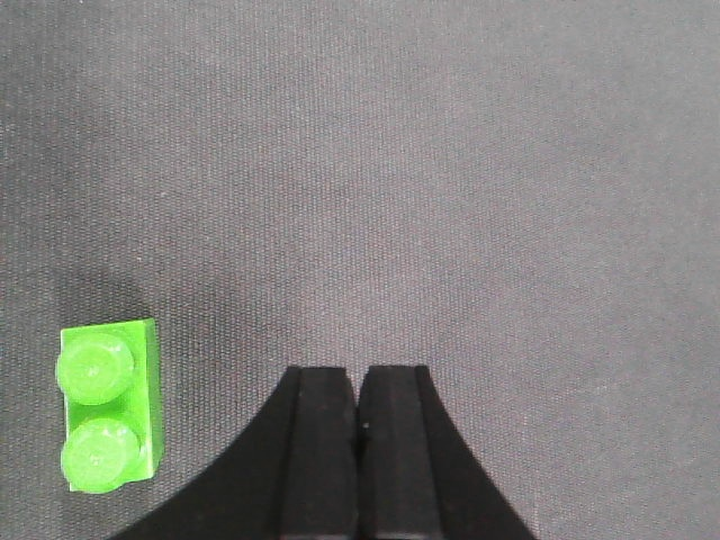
In camera coordinates, the spot at pixel 475,512 has a depth of 68 mm.
Of the spot at pixel 320,484 and the spot at pixel 210,185, the one in front from the camera's view is the spot at pixel 320,484.
The range from the camera to the spot at pixel 119,282 is 248 mm.
The spot at pixel 160,199 sits 251 mm from the camera.
The estimated distance from the spot at pixel 210,185 to the spot at pixel 320,484 is 199 mm.
